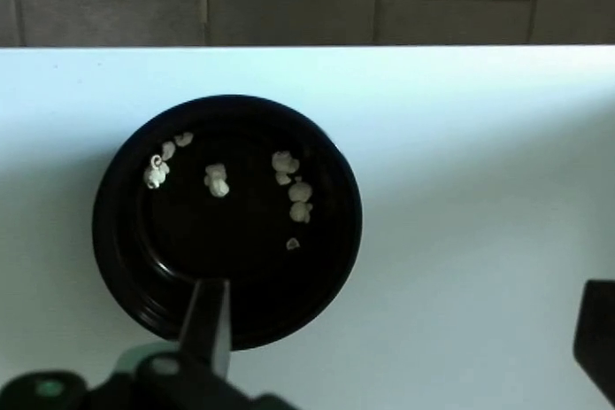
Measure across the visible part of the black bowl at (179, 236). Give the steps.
Physical size ≈ 17.7 cm
Opposite edges: (94, 201), (360, 239)
Apparent size = sqrt((360 - 94)^2 + (239 - 201)^2) = 269 px
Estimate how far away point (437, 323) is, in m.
0.551
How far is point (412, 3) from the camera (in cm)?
115.6
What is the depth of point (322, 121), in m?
0.470
